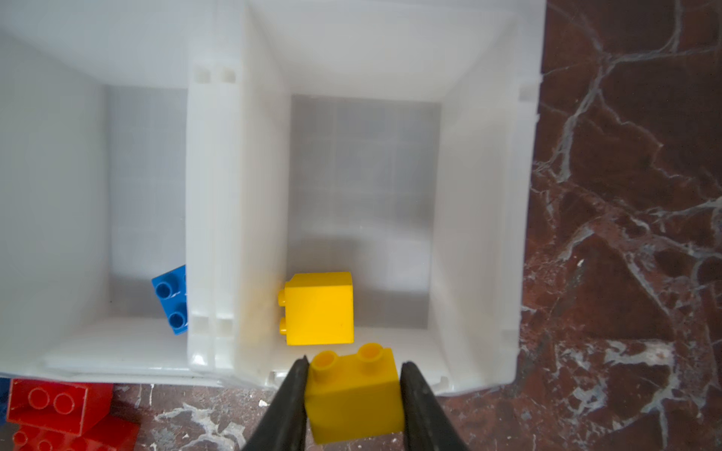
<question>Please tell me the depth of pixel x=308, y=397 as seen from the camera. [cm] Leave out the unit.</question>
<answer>8.2</answer>
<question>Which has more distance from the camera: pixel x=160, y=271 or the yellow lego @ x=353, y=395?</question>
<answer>pixel x=160, y=271</answer>
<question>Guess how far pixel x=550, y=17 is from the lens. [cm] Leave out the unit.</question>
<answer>16.8</answer>
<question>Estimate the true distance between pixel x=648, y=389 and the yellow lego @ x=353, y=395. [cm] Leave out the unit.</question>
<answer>24.7</answer>
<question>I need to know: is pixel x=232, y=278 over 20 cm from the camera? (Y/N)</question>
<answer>N.</answer>
